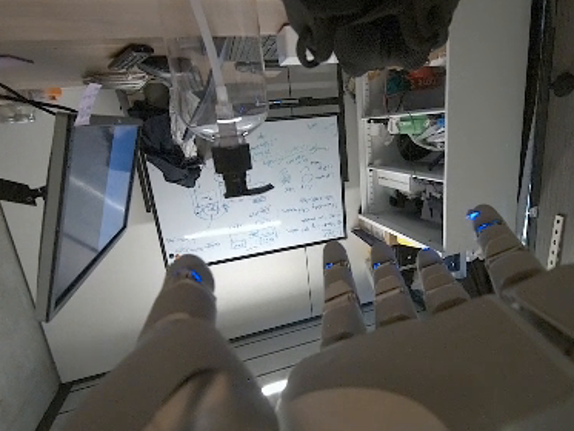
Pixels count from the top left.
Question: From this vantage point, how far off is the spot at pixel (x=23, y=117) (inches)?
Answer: 60.0 in

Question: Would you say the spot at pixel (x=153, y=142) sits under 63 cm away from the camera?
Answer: no

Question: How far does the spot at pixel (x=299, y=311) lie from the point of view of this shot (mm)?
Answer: 2704 mm

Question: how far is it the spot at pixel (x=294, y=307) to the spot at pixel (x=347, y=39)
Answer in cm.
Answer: 260.3 cm

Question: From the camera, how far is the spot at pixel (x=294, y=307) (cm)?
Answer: 268.7 cm

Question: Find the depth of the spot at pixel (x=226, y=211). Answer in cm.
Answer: 219.7 cm

